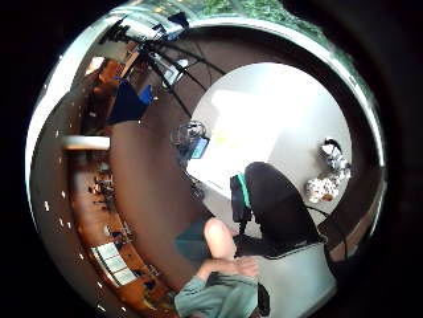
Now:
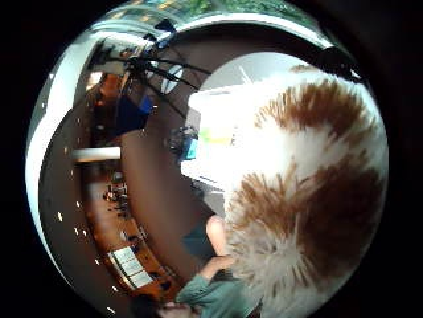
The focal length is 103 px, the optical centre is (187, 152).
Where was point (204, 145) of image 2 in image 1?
[214, 145]
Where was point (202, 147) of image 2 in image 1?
[211, 148]
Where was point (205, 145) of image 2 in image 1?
[216, 145]
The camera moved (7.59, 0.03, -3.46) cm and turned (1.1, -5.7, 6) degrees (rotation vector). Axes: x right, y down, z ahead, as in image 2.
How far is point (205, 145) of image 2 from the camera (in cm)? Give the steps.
Same point in image 1: (216, 145)
Lens distortion: small
Without the rotation = (216, 145) rotated by (-1.1, 5.7, -6) degrees = (227, 143)
Shift in x = 227 − 205 = 22 px
Pixels from centre = 227 − 187 = 40 px
Depth = (focal length × move right − pixels from centre × move ahead) ÷ shift = (103 × 7.59 − 40 × (-3.46)) ÷ 22 = (781.77 − (-138.4)) ÷ 22 = 920.17 ÷ 22 = 41.8 cm
